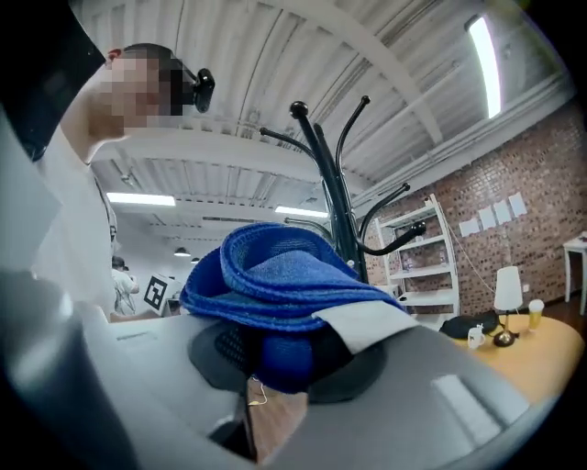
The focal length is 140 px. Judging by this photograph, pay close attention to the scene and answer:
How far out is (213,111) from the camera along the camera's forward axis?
106.3 cm

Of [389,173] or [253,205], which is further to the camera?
[253,205]

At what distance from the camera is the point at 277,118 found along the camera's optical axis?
130.2cm

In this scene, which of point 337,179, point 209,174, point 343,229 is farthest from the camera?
point 209,174

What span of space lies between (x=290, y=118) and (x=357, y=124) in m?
0.84

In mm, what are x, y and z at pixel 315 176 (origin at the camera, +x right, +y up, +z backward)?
(334, 773, -1884)

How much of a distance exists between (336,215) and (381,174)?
9.742 feet

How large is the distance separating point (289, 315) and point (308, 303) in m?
0.01

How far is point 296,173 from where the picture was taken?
1799mm

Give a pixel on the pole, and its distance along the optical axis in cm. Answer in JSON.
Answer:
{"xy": [335, 216], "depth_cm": 25.6}

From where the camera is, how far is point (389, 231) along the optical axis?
2288mm

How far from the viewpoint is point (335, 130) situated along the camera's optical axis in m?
1.50

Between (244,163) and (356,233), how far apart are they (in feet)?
5.38

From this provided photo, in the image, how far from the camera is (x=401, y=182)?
6.516 feet

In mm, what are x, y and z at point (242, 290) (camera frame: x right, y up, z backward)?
(-28, -34, -73)

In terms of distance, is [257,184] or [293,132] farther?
[257,184]

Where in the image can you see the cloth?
(276,285)

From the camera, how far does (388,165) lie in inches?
84.16

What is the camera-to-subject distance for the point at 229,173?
6.702 ft
